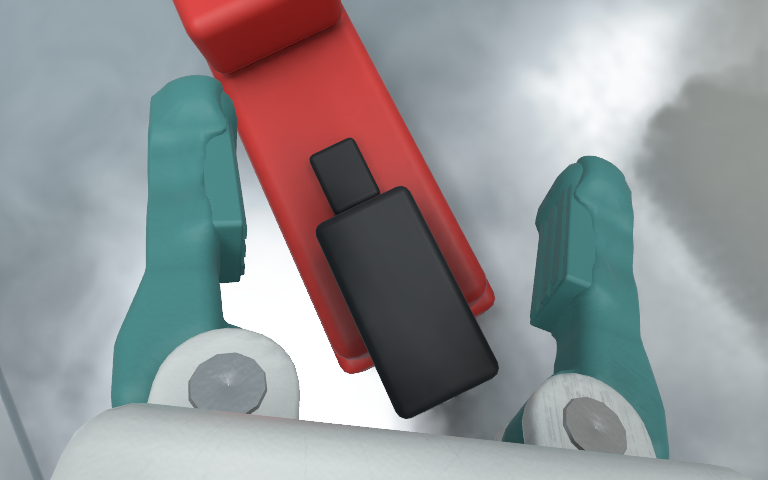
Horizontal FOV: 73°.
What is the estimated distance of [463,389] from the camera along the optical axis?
12.5 cm

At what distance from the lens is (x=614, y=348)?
0.086 metres

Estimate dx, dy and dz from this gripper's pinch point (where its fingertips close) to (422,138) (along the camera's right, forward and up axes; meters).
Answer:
(0.014, 0.116, 0.027)

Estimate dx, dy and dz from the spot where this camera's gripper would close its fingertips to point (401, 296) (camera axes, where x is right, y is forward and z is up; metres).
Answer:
(0.001, 0.009, -0.034)

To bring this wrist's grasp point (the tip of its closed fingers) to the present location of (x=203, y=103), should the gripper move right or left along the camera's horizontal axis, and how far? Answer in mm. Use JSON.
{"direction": "left", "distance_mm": 38}

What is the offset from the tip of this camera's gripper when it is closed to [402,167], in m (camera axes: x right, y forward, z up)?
(0.002, 0.042, 0.003)

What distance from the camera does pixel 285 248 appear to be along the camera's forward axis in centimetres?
23.1

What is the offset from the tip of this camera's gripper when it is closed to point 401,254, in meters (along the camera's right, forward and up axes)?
(0.001, 0.011, -0.023)

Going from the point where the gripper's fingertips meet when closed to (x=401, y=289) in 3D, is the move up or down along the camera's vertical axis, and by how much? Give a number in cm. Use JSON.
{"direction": "down", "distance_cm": 3.2}

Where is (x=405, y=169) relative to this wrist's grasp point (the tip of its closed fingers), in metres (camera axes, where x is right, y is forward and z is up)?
(0.003, 0.042, 0.002)

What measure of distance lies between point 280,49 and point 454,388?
121 mm

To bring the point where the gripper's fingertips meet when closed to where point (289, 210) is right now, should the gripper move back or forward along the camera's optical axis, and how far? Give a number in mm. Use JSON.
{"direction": "forward", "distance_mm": 42}

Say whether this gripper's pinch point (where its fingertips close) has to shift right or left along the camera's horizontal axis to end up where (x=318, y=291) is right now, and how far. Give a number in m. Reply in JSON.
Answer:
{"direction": "left", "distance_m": 0.023}

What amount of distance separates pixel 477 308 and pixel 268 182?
87 millimetres

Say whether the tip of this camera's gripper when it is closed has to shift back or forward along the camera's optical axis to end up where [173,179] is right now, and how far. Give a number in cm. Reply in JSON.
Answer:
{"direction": "back", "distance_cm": 3.1}

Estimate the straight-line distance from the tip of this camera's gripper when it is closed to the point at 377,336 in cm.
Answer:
4.5

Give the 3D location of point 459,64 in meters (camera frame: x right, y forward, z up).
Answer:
(0.035, 0.244, 0.082)

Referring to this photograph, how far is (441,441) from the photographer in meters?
0.051

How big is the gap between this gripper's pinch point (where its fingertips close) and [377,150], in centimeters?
4.5

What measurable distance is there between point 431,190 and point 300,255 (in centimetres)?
4.5
